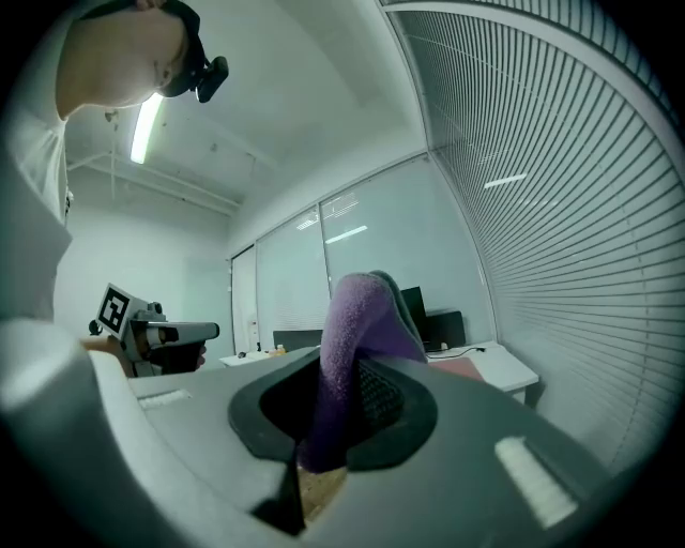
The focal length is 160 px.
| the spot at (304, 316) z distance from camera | 5.8 ft. |
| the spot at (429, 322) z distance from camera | 3.6 ft. |
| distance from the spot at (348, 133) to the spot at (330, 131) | 1.3 ft. |
